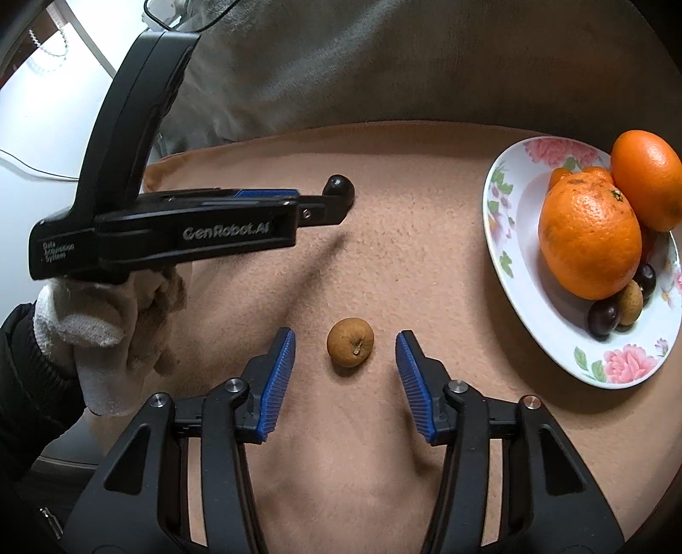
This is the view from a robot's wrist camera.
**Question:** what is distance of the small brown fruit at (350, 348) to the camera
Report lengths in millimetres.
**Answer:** It's roughly 131 mm from the lens.

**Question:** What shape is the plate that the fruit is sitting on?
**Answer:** The plate looks oval.

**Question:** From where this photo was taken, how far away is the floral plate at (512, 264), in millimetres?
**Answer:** I'd say 117 mm.

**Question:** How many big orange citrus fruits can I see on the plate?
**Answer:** Two big ones.

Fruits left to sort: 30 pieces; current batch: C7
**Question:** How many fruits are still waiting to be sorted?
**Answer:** There are 30 pieces of fruit left to sort.

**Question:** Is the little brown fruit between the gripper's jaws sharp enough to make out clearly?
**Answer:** Yes, it is in focus and easy to make out.

